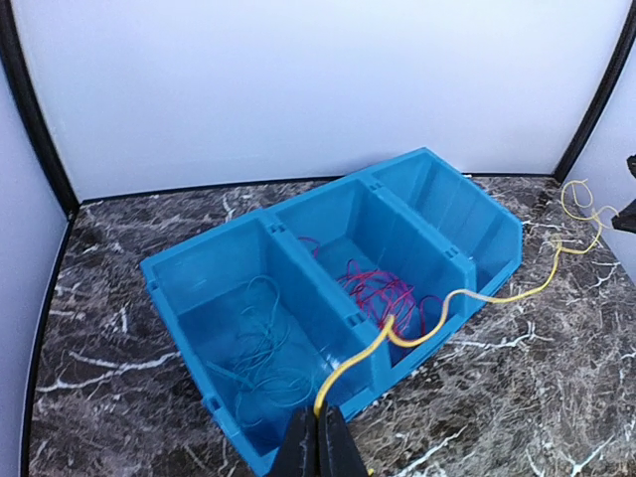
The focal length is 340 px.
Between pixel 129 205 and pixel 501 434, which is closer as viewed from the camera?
pixel 501 434

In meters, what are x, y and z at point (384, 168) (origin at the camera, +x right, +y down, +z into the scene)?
(0.107, -0.103, 0.476)

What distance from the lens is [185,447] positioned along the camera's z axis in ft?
1.011

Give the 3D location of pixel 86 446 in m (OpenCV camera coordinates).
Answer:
(-0.258, 0.239, 0.285)

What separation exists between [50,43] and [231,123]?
0.335 meters

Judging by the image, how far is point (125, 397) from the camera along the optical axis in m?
0.335

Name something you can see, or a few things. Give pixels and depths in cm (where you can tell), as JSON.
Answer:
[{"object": "blue plastic bin", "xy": [214, 241], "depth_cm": 36.7}, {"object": "thin yellow cable", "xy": [347, 364]}]

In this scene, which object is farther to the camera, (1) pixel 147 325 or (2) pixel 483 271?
(2) pixel 483 271

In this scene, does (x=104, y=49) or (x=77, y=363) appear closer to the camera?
(x=77, y=363)

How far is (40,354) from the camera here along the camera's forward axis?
0.355 metres

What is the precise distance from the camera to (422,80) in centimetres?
53.3

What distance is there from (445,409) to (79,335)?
485 mm

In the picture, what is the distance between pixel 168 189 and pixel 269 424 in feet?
1.516

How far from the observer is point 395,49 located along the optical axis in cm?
48.2

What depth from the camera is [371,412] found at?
1.162ft

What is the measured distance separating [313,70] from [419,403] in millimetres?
497

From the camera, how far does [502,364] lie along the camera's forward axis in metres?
0.398

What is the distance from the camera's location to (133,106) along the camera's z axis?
46.9 cm
